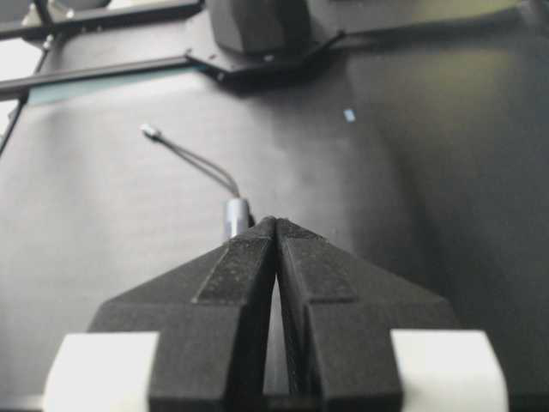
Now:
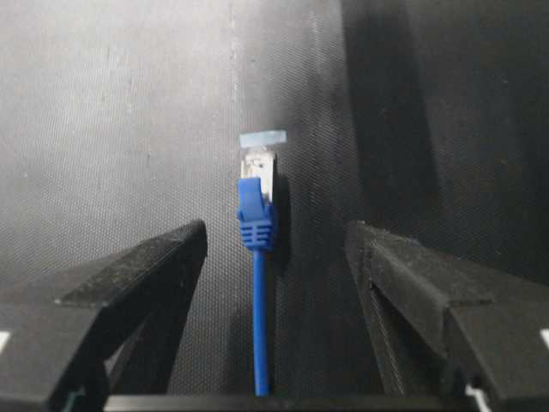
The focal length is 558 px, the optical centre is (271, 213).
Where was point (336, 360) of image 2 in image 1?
out of view
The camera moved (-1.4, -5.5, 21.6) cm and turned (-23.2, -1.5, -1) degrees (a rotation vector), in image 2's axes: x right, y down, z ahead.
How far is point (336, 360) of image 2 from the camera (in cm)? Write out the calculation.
In image 1: out of view, so can't triangulate
Depth: about 18.0 cm
